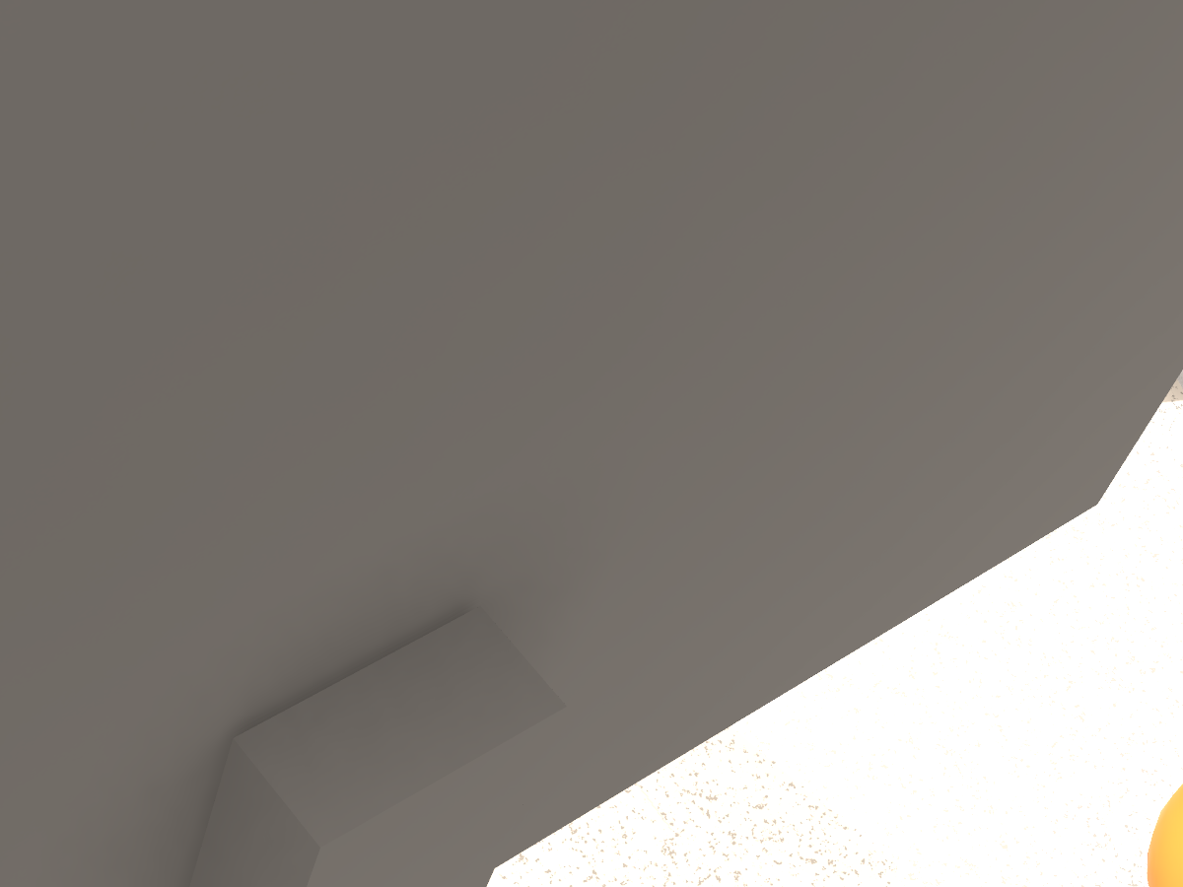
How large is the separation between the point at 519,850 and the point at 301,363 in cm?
26.2

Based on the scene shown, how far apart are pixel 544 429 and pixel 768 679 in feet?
0.69

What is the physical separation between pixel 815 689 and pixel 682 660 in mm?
265

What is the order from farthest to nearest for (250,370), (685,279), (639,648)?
(639,648) > (685,279) > (250,370)

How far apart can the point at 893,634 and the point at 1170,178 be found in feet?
1.06

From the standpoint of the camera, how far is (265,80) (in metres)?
0.35

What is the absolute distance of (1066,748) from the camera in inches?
35.51

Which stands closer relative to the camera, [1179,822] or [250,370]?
[250,370]

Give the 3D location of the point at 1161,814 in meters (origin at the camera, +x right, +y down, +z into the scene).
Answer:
(0.167, 0.108, 0.853)

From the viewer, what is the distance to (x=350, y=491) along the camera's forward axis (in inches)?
17.98

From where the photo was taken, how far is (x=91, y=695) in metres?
0.45

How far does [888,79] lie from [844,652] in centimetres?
26.0

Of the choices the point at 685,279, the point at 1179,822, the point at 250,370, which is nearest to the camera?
the point at 250,370

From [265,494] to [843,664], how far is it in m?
0.48

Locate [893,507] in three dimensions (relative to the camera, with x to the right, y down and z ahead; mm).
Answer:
(67, 14, 652)

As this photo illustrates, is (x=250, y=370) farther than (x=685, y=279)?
No

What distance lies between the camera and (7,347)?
360 millimetres

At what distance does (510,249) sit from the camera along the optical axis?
432 mm

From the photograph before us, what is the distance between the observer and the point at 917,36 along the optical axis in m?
0.47

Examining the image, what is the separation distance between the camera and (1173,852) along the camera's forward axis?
834 mm

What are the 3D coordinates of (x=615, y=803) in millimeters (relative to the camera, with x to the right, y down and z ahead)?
(7, 104, 847)

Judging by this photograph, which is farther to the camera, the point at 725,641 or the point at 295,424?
the point at 725,641

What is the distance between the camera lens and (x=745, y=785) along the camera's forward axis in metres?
0.86
